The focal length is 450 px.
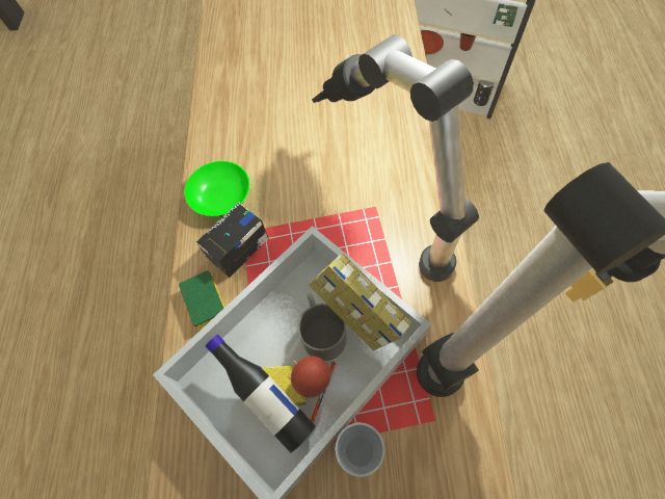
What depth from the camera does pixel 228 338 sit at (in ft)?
2.918

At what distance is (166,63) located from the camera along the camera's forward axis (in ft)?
7.630

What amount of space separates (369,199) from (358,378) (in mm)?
397

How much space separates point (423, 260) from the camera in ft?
2.978

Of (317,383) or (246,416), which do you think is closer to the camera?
(317,383)

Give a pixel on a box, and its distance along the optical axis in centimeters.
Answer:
(360, 304), 74.5 centimeters

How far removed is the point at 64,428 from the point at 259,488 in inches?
47.30

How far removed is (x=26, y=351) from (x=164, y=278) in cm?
55.8

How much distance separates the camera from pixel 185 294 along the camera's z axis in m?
0.904

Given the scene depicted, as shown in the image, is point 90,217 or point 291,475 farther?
point 90,217

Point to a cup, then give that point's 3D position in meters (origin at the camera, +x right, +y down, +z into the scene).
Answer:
[360,449], at (0.048, 0.349, 0.789)

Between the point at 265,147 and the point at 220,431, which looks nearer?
the point at 220,431

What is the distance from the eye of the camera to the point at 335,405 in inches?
32.44

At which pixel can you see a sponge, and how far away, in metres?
[202, 298], 0.899 metres

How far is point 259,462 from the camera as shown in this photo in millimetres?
789

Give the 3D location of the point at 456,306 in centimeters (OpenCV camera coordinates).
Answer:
(24.7, 11.3, 89.9)

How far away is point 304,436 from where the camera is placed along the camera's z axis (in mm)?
742

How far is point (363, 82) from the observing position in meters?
0.722

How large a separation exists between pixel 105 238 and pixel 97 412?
698 mm

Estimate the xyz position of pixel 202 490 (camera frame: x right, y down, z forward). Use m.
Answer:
(-0.224, 0.414, 0.777)

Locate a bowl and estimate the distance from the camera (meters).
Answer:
(216, 188), 1.046 meters
